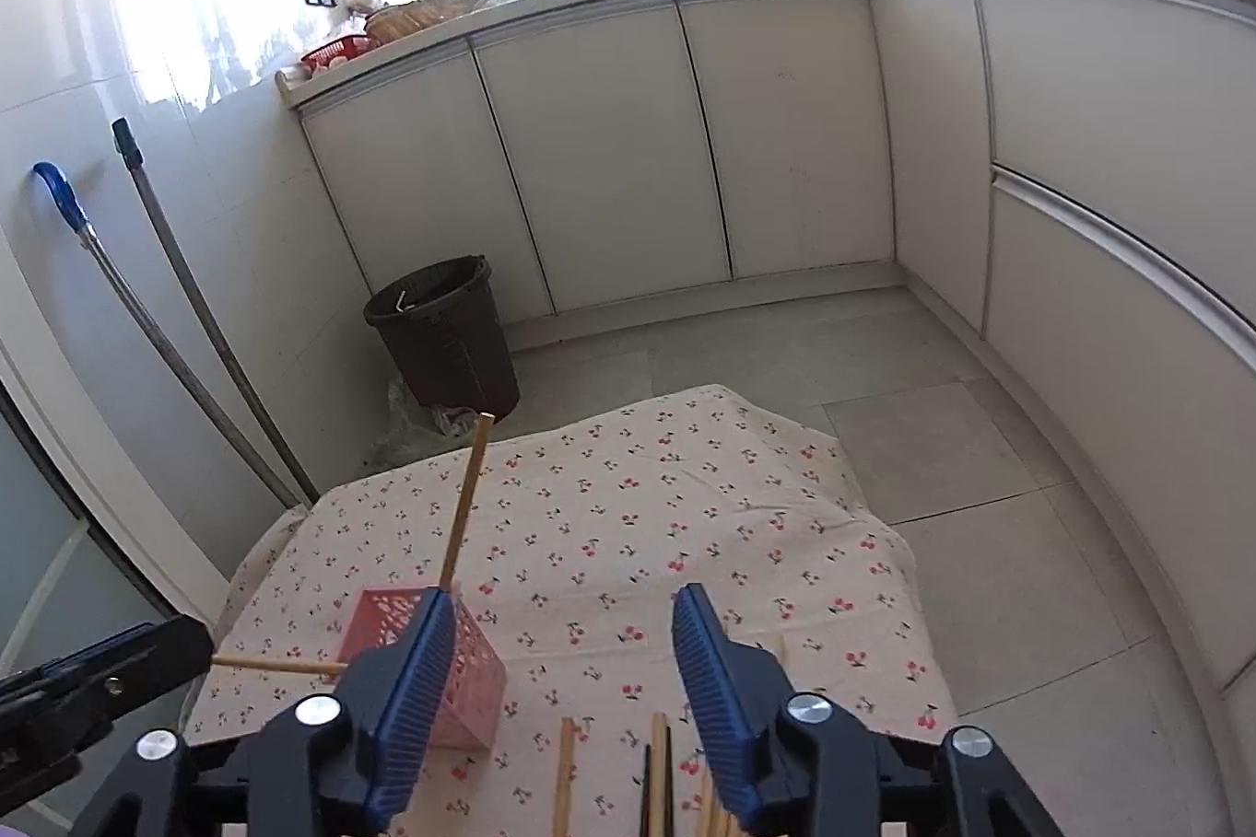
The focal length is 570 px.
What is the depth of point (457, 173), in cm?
105.0
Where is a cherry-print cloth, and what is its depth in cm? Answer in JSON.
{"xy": [598, 516], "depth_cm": 48.3}
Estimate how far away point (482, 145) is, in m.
1.010
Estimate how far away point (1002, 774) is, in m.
0.055
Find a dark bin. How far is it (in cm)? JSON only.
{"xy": [434, 317], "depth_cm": 95.7}
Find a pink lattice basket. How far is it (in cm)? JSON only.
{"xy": [464, 724], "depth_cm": 31.9}
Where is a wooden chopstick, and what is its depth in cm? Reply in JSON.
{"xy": [567, 724], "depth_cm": 34.6}
